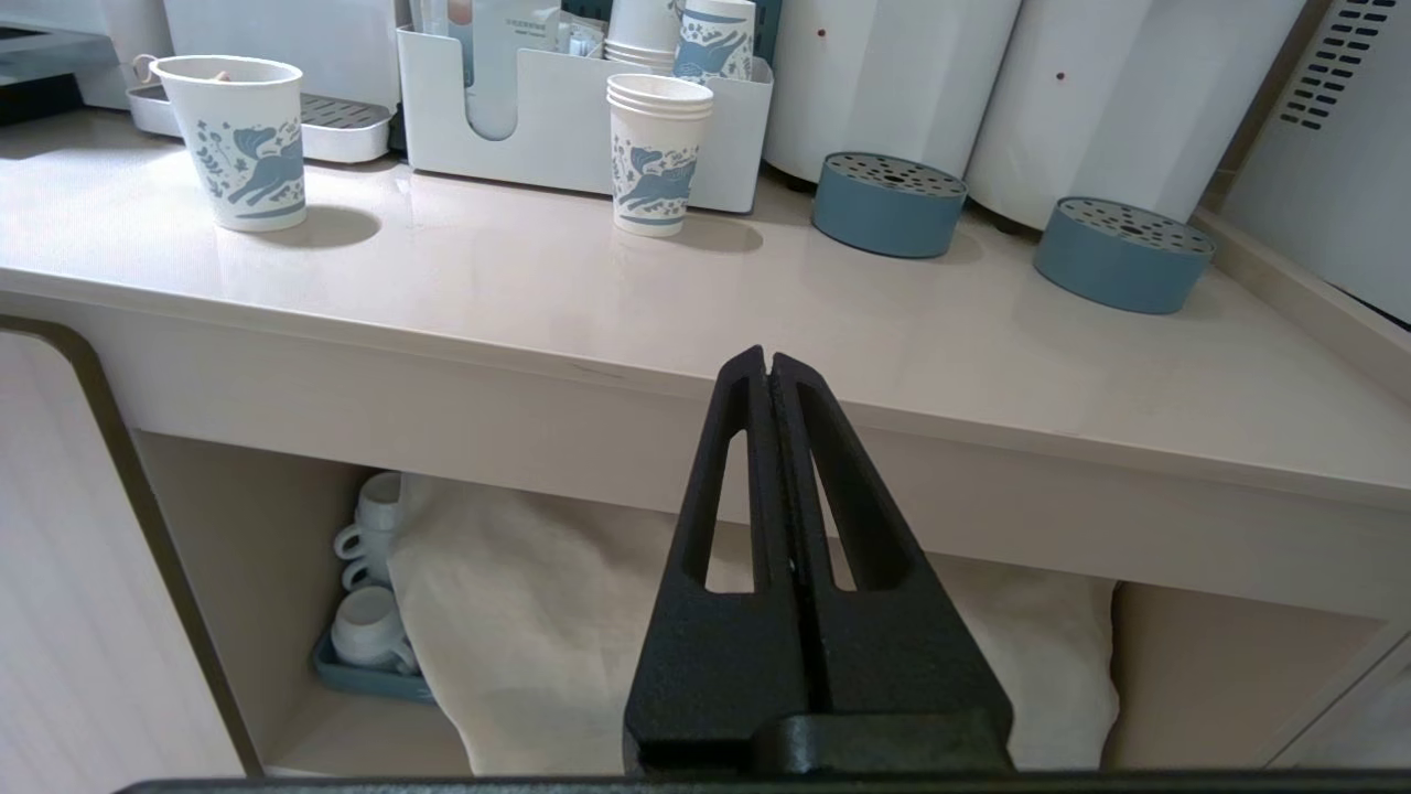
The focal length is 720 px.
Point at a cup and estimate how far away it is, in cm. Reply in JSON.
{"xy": [233, 95], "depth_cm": 39.5}
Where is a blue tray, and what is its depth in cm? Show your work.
Pixel: (349, 679)
Edge pixels: (314, 653), (418, 702)
Apparent size = √((418 − 314)² + (702 − 653)²) = 115 px
True size ≈ 11.3 cm
Depth = focal length × true size ÷ apparent size = 720 × 11.3 ÷ 115 = 70.7 cm
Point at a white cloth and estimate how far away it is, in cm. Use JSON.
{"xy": [526, 569], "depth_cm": 67.8}
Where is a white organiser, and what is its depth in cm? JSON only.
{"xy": [551, 156], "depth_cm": 56.5}
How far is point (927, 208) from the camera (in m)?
0.548
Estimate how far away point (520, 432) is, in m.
0.408
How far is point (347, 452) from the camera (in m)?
0.432
